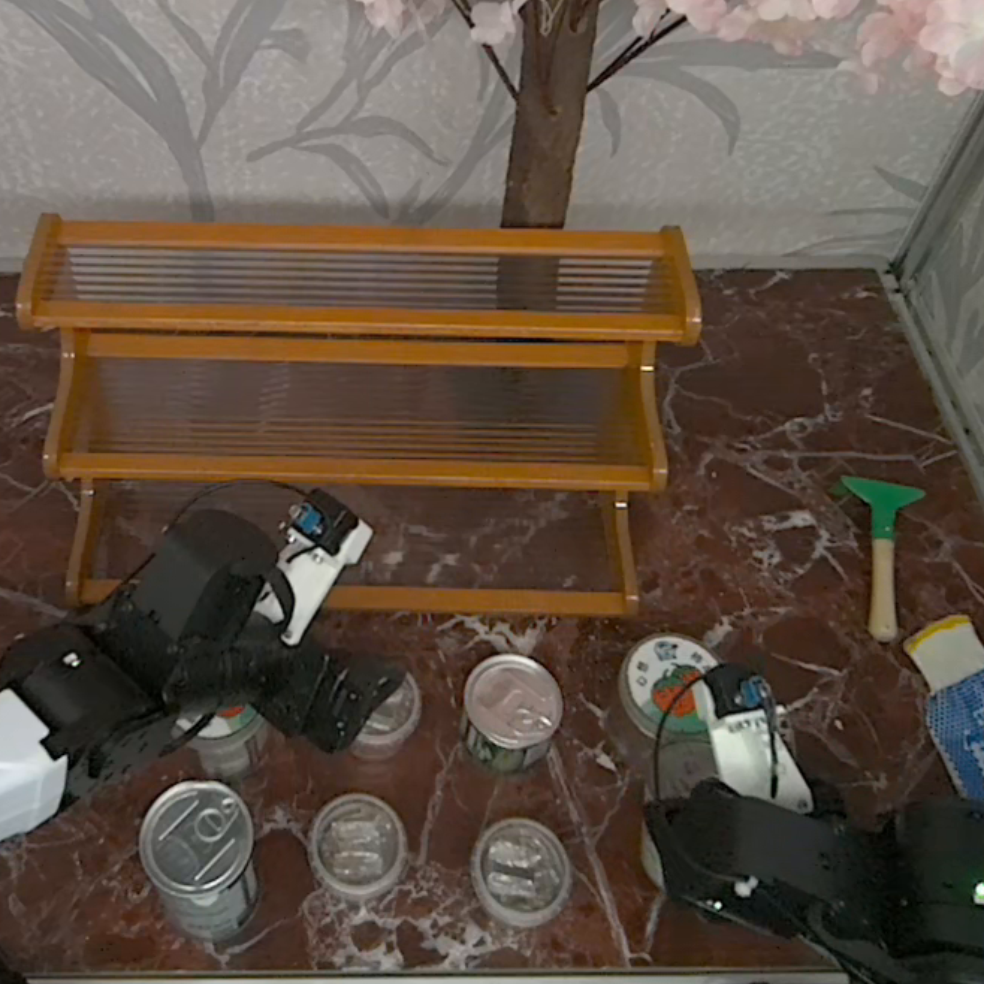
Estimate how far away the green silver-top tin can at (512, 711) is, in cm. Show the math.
Real size ≈ 8.7 cm
Edge pixels: (512, 652), (512, 770)
Size in pixels = 770 - 652 = 118 px
Focal length ≈ 1100 px
Depth = focal length × real size / size in pixels = 1100 × 8.7 / 118 = 81.1 cm
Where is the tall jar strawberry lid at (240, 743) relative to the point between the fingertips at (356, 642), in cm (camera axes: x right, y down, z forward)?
-8.7, 8.5, 3.4
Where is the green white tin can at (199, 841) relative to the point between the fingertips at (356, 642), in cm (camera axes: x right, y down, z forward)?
-10.6, 11.9, -5.5
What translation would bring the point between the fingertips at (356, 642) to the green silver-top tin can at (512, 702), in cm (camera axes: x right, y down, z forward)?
12.2, 6.3, 6.4
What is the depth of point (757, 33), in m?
0.644
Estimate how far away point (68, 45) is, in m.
1.057
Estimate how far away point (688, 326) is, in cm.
78.3
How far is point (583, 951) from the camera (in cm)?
79.5
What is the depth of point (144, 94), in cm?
110.2
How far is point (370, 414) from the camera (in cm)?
110.2
